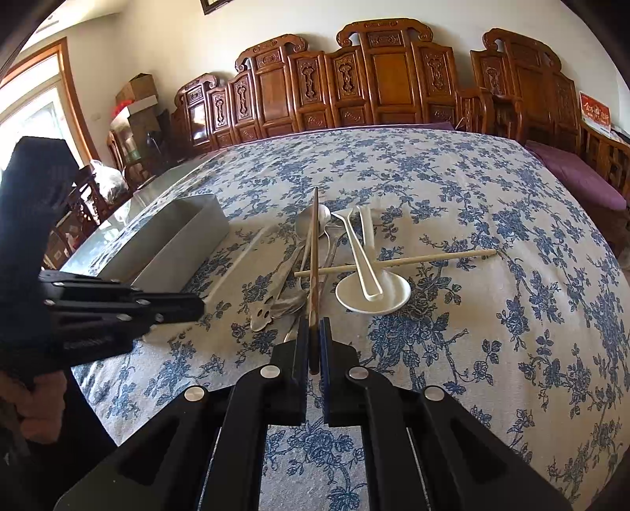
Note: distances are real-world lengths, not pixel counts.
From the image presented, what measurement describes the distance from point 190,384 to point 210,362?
0.088ft

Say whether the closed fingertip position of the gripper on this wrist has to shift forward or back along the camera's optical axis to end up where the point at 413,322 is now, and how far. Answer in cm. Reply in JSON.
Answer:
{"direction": "forward", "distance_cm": 3.6}

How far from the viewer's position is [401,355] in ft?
0.49

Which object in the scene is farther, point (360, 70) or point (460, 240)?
point (360, 70)

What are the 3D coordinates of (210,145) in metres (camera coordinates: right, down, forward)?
(-0.785, -0.914, 1.567)

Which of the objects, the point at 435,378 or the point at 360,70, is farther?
the point at 360,70

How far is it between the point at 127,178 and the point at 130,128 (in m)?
0.47

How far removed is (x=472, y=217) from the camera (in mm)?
236

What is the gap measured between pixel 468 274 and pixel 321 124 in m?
1.32

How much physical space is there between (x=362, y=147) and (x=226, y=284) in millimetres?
407

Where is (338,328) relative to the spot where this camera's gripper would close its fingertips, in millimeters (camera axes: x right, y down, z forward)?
(18, 11, 48)

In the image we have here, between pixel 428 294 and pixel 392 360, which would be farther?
pixel 428 294

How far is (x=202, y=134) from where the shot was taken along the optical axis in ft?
5.07

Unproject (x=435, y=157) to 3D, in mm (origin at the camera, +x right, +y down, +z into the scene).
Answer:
(227, -201, 379)

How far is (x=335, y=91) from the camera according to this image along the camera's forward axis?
1.08 meters

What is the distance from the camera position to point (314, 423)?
0.13 m

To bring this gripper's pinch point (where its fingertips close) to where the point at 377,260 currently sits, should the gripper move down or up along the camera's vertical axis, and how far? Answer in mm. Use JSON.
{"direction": "up", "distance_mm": 41}

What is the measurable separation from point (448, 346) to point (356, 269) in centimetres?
10.1

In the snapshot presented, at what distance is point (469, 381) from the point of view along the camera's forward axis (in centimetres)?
12.0

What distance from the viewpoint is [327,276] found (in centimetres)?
22.0

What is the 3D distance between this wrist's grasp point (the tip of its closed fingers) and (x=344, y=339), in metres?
0.05

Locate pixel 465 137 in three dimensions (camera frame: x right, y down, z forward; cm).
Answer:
(38.6, -32.6, 46.3)

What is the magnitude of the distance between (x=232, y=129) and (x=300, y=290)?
65.21 inches

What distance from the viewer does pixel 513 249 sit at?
0.19m

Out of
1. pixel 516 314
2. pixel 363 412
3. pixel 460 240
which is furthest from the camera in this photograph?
pixel 460 240

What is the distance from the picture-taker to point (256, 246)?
0.917 feet

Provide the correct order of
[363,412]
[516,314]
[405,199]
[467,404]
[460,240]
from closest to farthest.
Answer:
[363,412], [467,404], [516,314], [460,240], [405,199]
